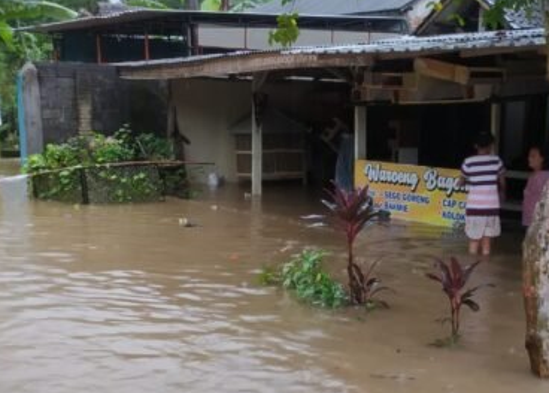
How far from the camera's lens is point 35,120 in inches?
765

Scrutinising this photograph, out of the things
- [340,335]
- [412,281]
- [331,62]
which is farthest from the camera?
[331,62]

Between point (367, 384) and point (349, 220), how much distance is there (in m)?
2.42

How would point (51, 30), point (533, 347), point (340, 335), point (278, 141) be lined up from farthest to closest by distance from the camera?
point (51, 30), point (278, 141), point (340, 335), point (533, 347)

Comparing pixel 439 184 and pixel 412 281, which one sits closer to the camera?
pixel 412 281

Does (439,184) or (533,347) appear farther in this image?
(439,184)

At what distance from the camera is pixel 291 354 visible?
6.65m

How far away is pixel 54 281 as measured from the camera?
9474 mm

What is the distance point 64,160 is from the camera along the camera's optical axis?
684 inches

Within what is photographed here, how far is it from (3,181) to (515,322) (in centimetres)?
1258

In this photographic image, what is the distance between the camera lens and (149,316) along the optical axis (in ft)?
26.0

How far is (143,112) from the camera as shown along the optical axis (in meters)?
20.8

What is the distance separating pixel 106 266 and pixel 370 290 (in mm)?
3551

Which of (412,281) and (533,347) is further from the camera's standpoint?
(412,281)

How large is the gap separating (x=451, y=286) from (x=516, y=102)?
7537 millimetres

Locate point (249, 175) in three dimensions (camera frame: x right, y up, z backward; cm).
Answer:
(-55, 47, -1999)

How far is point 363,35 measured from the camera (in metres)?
22.3

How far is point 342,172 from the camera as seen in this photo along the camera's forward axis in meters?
17.0

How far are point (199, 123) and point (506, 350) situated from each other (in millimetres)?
14659

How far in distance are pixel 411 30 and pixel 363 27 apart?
124 centimetres

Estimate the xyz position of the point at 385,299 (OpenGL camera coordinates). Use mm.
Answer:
(1129, -1046, -8477)

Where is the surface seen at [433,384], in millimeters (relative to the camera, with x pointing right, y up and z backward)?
(1129, -1341, -5860)

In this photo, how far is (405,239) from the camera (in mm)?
12076
